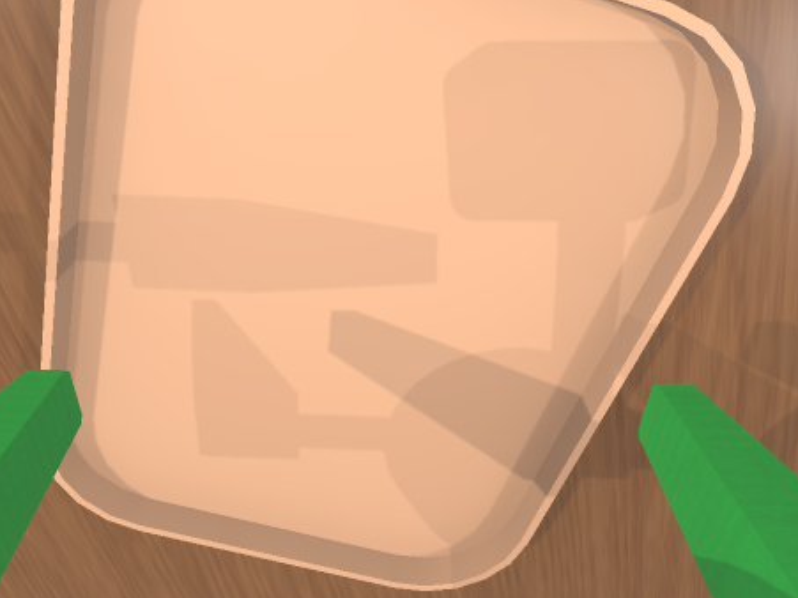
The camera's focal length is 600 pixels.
**By how much should the gripper move forward to bring its tips level with the tray located at (360, 220), in cm? Just the number.**
5.4

**sideways + vertical offset from gripper axis to the tray located at (360, 220)
Use cm. Just the number. Positive means right and down.**
(-0.1, -1.1)

**Are the gripper fingertips closer than 17 cm to pixel (432, 98)?**
Yes.

**left or right to line up w/ pixel (216, 220)?**
left

**how far away is pixel (216, 220) from the camera in this shot
Use cm. Just the number.**
15.7

